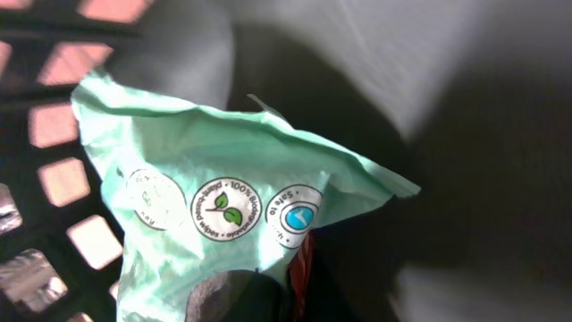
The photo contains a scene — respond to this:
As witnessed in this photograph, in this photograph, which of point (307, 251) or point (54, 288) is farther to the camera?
point (54, 288)

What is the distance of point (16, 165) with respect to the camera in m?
0.096

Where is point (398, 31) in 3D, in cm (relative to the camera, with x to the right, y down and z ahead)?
(2.8, -3.3, 7.3)

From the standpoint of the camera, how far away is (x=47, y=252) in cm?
10.5

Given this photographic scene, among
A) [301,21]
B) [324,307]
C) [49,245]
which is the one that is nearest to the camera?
[324,307]

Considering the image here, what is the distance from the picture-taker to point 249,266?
7.5 cm

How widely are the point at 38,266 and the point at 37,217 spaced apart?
0.061ft

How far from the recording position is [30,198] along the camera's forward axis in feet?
0.333

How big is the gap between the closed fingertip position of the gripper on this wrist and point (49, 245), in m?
0.088

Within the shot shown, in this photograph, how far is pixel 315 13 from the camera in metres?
0.080

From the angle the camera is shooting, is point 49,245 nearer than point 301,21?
No

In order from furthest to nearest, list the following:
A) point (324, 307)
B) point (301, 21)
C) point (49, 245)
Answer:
point (49, 245) > point (301, 21) > point (324, 307)

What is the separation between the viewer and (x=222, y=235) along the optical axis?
7.7cm

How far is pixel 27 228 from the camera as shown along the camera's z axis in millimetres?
101

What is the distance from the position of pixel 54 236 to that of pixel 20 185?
2.2 cm

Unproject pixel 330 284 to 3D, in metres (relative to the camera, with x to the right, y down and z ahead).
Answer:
(0.010, 0.029, 0.069)

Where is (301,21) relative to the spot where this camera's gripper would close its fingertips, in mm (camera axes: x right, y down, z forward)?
(5, -73, -13)

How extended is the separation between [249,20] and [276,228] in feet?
0.203

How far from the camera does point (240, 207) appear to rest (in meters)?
0.076

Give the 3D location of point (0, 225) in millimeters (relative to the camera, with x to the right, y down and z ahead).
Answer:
(-97, 22, 97)

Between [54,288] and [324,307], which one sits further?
[54,288]

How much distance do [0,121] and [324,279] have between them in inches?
4.29

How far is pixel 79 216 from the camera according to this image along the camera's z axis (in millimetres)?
115

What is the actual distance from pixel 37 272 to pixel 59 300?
0.014m

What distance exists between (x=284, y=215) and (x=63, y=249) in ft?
0.306
